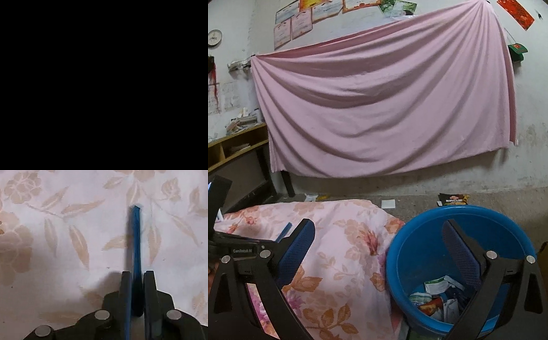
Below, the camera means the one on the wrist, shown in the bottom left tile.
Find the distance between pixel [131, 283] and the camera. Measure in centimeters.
10.3 centimeters
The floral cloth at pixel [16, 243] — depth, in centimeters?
12.7 centimeters
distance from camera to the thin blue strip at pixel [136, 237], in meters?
0.125 meters
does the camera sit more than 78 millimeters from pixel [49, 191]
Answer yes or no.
Yes
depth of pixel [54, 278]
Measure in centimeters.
11.8 centimeters
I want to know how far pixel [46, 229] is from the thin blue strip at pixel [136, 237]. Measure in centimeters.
6.4 centimeters
